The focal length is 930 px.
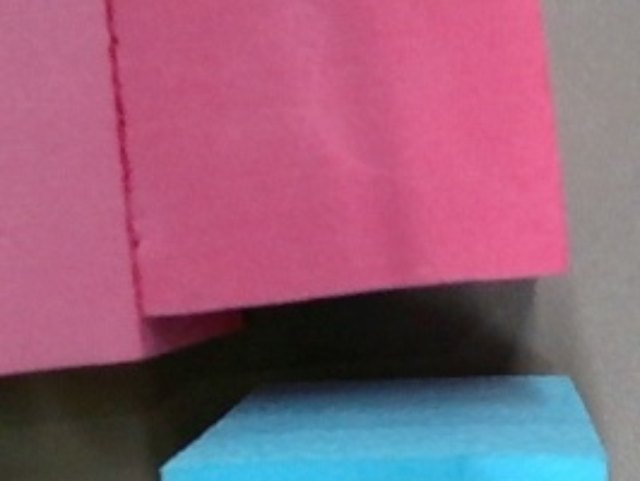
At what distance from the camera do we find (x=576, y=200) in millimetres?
184

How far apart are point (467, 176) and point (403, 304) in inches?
2.60

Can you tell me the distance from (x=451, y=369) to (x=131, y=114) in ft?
0.279

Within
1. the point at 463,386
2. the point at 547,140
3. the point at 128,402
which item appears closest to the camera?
the point at 547,140

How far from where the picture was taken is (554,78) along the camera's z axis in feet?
0.608

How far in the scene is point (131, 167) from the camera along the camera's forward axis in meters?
0.136

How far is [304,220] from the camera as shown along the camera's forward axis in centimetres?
13.0

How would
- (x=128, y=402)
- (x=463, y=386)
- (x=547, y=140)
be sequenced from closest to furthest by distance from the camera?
1. (x=547, y=140)
2. (x=463, y=386)
3. (x=128, y=402)

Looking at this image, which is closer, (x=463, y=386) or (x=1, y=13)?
(x=1, y=13)

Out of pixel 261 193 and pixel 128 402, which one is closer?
pixel 261 193

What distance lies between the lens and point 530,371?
18.4 cm

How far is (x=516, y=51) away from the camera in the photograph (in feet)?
0.412

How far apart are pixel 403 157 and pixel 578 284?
0.071 meters

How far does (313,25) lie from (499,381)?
8.3cm

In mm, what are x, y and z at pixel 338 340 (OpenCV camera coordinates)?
(4, 20, 190)

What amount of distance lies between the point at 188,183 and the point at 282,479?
1.68 inches

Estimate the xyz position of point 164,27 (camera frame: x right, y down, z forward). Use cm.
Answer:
(-2.1, -3.0, 13.5)

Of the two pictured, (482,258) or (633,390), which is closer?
(482,258)

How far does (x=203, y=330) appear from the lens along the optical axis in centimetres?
16.1

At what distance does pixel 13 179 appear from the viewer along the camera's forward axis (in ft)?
0.457

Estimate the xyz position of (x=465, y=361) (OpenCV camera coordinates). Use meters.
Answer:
(0.029, 0.024, 0.186)

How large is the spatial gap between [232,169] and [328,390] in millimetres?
58

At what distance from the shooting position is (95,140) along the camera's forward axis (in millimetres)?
137
